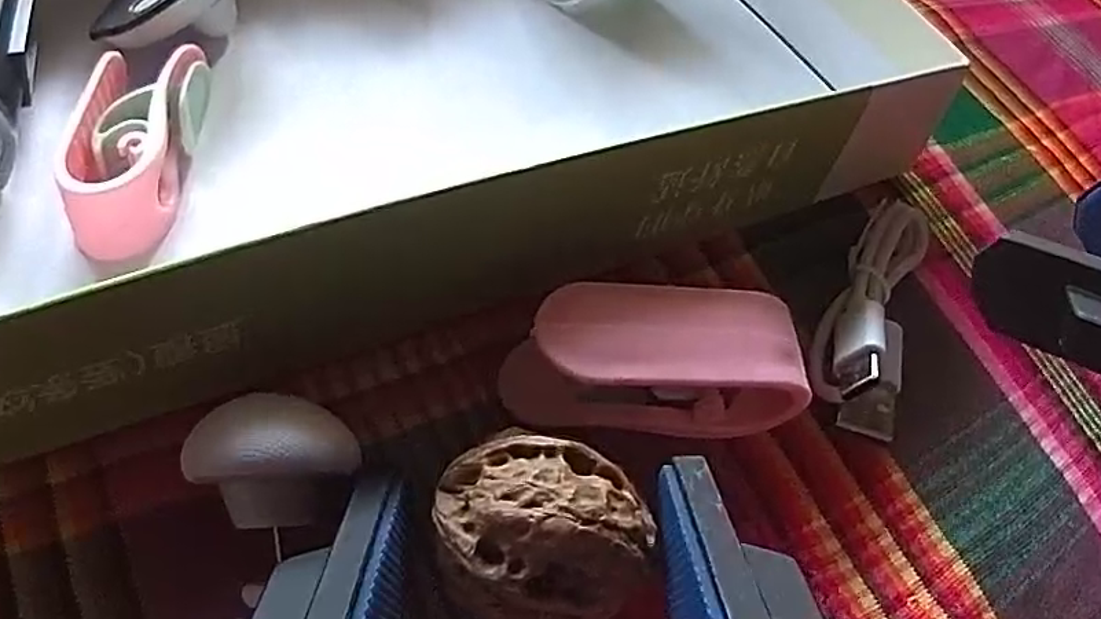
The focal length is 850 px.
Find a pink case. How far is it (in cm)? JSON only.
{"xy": [627, 359], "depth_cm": 12.4}
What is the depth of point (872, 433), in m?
0.14
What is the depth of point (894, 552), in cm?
13.4
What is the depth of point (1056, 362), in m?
0.17
